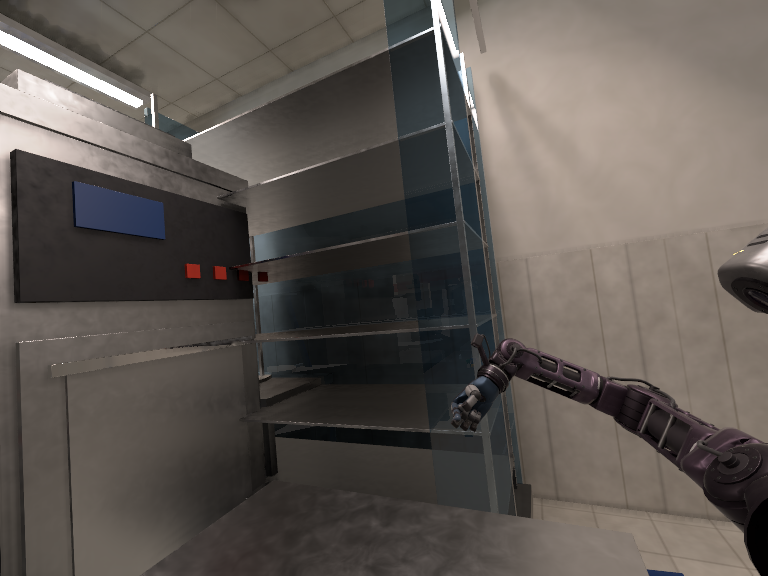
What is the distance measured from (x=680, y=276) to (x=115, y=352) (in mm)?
3127

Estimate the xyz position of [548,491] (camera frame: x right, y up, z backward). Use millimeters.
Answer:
(1149, -1421, -2326)

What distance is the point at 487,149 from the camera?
255.1 centimetres

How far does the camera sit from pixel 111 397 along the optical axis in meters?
1.488

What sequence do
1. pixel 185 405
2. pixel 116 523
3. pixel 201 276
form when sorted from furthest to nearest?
pixel 201 276, pixel 185 405, pixel 116 523

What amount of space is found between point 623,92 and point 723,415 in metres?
2.096

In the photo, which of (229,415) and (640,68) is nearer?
(229,415)

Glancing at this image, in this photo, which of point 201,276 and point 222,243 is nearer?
point 201,276

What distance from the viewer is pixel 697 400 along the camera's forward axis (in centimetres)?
200.7

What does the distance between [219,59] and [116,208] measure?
233.9 centimetres

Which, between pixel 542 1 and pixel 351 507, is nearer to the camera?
pixel 351 507

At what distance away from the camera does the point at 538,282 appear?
2376 mm

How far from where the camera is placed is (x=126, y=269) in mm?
1600

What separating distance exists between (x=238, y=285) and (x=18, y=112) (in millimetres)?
1213

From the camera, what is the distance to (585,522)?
205.9cm

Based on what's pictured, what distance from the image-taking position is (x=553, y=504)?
2265 millimetres

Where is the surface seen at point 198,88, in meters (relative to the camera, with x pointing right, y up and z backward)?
(-1.917, 2.061, -3.442)

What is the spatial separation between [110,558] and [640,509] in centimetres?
288.5

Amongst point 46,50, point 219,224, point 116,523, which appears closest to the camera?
point 116,523

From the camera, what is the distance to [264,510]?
94.6 centimetres

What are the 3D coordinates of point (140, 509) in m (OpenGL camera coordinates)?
(-1.124, -1.023, -1.538)

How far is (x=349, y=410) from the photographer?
2.025 m

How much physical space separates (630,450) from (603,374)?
0.492 meters
